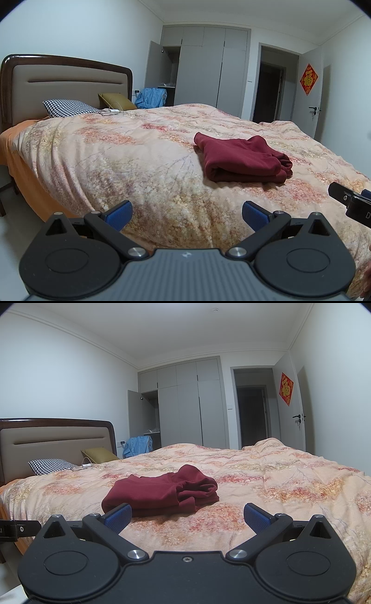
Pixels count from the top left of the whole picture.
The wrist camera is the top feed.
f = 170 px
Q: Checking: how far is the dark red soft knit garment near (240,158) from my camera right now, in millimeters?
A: 342 mm.
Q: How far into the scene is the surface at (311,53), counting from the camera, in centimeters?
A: 184.5 cm.
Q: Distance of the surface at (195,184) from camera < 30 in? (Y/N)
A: Y.
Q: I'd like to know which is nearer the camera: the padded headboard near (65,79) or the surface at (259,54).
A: The padded headboard near (65,79).
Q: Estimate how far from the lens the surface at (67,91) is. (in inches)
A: 47.9 in.
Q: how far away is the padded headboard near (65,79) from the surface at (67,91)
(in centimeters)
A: 12.9 cm.
